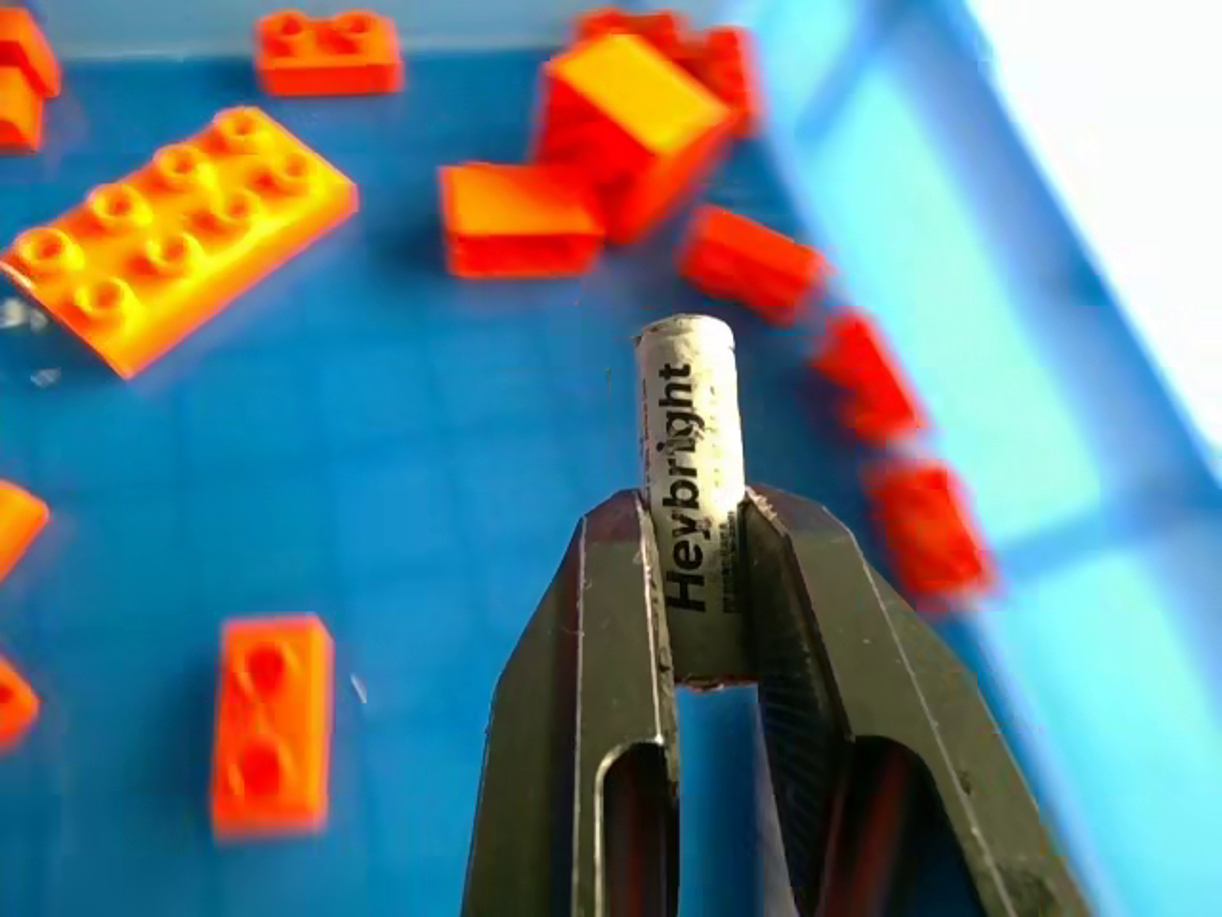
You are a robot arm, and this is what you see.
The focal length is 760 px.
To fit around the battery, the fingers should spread 1.2 cm.
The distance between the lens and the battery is 10.2 cm.
